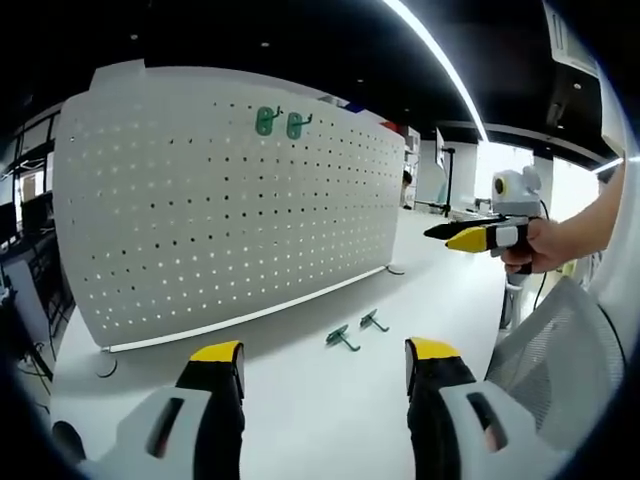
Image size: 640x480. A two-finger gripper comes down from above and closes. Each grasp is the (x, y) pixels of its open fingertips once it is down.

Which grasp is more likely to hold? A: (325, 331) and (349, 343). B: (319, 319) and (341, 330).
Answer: A

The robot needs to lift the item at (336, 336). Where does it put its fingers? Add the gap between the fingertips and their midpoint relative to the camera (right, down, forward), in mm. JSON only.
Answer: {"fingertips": [[319, 351], [352, 324]], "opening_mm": 87, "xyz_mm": [23, 144, 307]}

